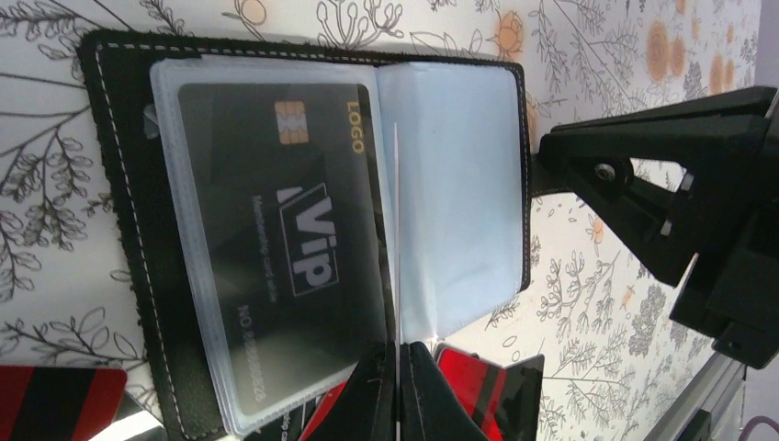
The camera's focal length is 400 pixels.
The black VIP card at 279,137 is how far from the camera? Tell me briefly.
10.5 centimeters.

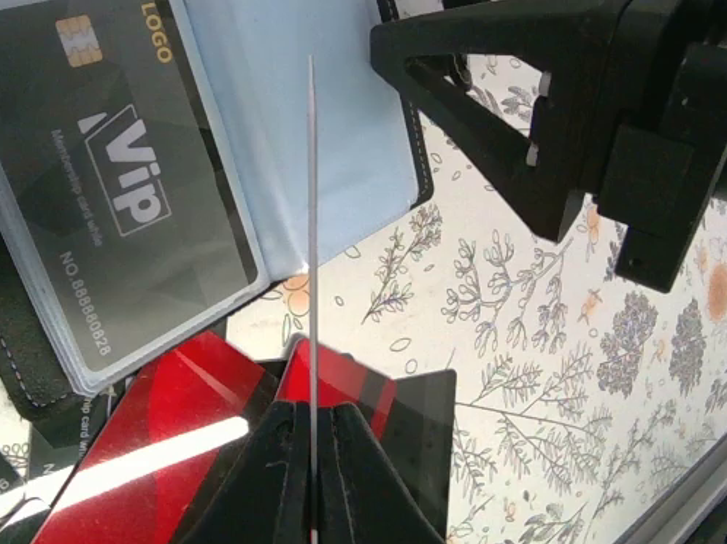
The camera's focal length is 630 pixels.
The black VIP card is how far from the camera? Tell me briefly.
14.8 centimeters.

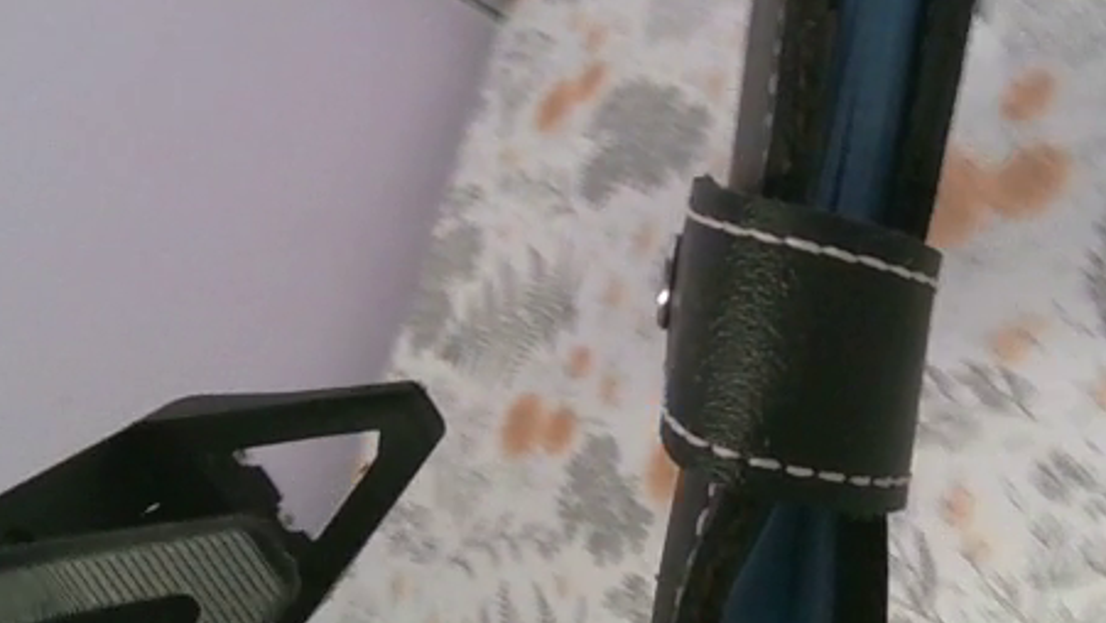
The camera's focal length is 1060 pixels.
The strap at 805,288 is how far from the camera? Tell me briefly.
7.7 centimeters.

